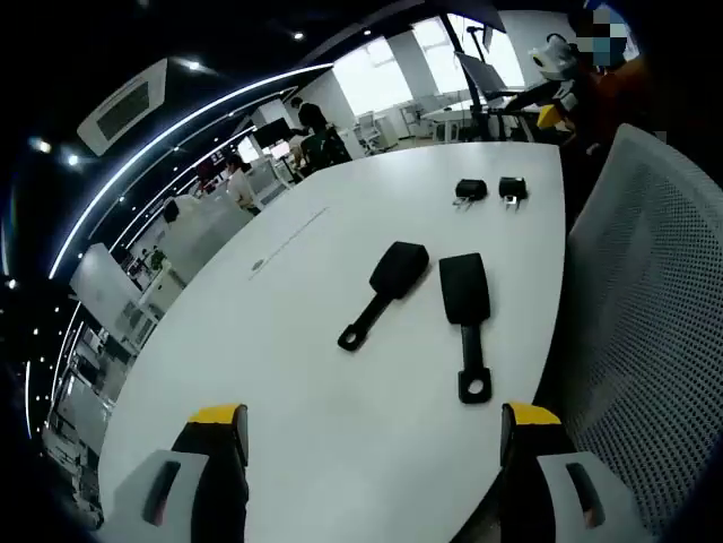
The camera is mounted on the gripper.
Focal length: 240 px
farther object (pixel <219, 286> | pixel <438, 234>) = pixel <219, 286>
farther object (pixel <368, 302> | pixel <377, 439>) = pixel <368, 302>
farther object (pixel <504, 209> | pixel <228, 232>) = pixel <228, 232>
point-to-point distance pixel <219, 286>–pixel <228, 232> = 0.521 m
depth to pixel <314, 201> = 0.730 m
Euclidean pixel <368, 302>–pixel <377, 439> = 0.170 m
pixel <314, 201> / pixel <504, 209> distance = 0.593 m
